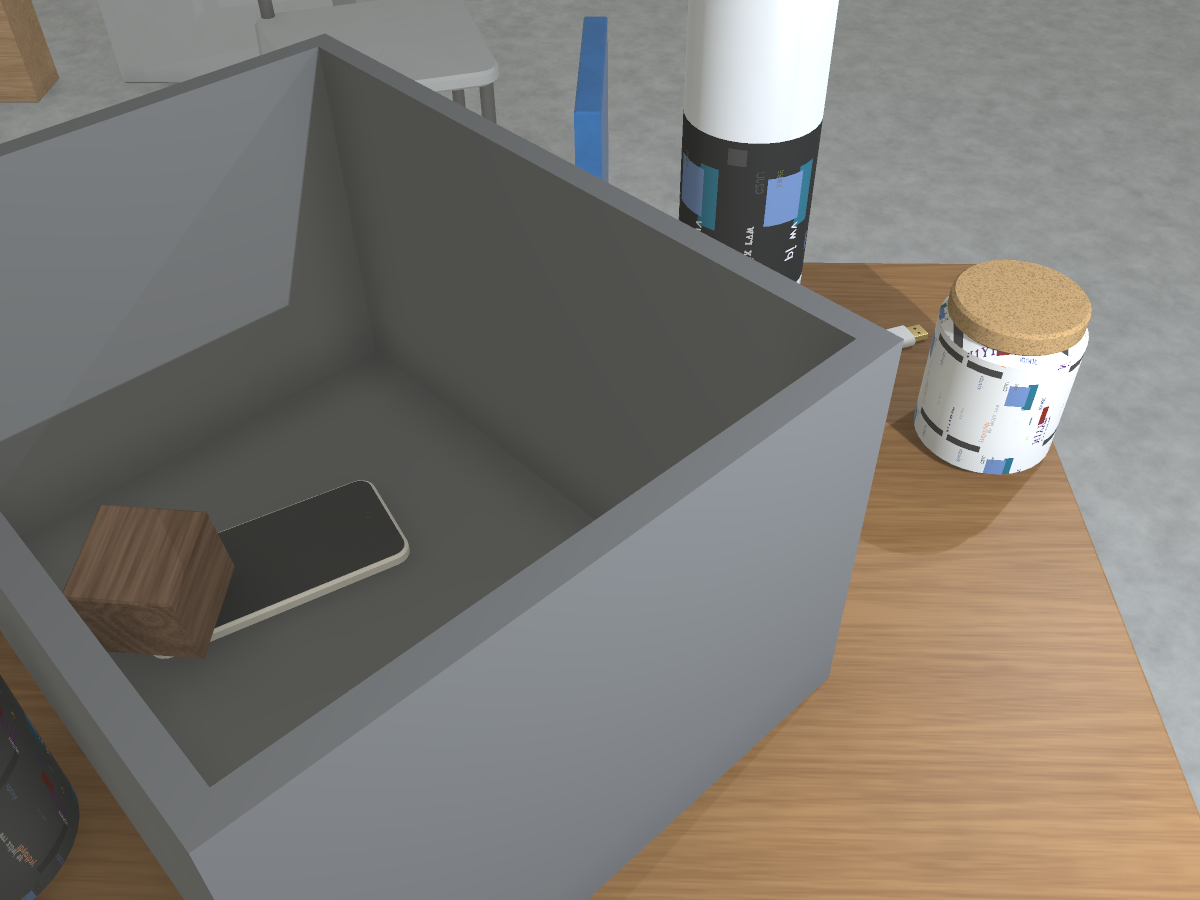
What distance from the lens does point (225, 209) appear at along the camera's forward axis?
63.5 centimetres

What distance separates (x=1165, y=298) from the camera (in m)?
2.330

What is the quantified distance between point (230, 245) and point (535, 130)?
2.364m

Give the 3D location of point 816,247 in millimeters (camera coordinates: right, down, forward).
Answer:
(485, -454, 2485)

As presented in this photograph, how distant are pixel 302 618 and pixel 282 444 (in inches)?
5.70

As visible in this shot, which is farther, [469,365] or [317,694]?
[469,365]

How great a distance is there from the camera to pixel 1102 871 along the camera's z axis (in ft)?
1.631

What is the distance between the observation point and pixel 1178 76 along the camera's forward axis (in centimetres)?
309.4

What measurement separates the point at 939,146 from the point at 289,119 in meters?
2.487

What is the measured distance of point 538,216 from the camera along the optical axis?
1.783 feet

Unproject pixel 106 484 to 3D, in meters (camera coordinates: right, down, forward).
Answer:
(-0.299, 0.021, 0.673)

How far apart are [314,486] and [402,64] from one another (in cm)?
165.7

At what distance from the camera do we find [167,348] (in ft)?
2.147

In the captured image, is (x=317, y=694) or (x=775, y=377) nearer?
(x=775, y=377)

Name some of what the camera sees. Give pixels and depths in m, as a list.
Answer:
- jar [1001,366]: 0.620 m

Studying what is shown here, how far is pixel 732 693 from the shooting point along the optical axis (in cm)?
48.7

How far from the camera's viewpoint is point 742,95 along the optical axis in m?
0.652

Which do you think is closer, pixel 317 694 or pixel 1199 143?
pixel 317 694
